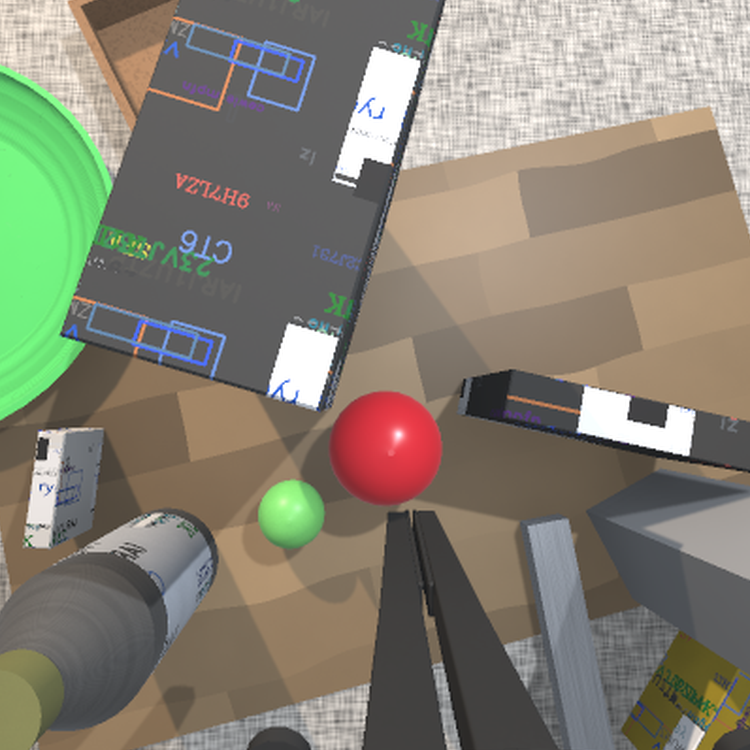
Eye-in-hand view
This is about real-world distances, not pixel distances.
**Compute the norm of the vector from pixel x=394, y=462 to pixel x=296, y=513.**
67 millimetres

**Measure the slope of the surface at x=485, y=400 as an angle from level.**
90 deg

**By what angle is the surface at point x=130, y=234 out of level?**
0 deg

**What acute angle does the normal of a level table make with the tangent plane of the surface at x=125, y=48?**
90 deg

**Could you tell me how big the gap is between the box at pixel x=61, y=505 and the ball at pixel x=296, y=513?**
105 millimetres

